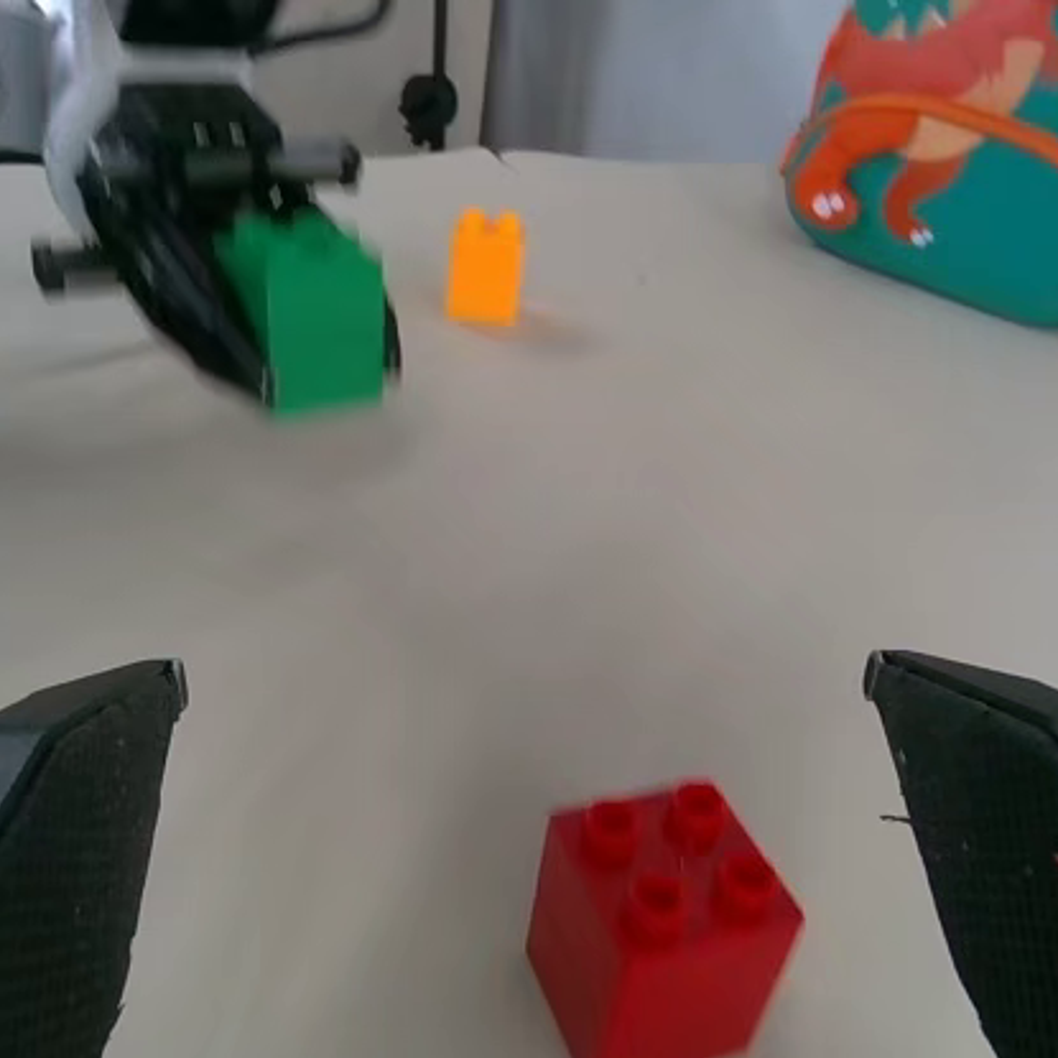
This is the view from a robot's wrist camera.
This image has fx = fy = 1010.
Give your best guess for how wide the yellow-orange cube @ (x=488, y=268) is. Tell me briefly.
=> 33 mm
Depth of the yellow-orange cube @ (x=488, y=268) from the viewer? Tell me briefly.
=> Estimated at 442 mm.
The length of the yellow-orange cube @ (x=488, y=268) is what? Tell me briefly.
=> Best guess, 48 mm.
